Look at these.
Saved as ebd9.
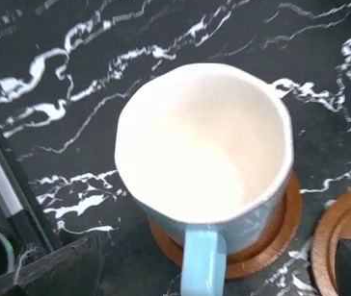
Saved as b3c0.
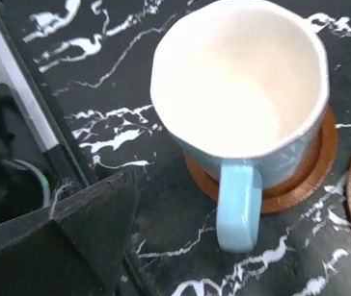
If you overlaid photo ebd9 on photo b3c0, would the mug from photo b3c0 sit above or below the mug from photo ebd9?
above

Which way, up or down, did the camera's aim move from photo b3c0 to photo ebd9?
up

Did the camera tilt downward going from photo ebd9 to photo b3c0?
yes

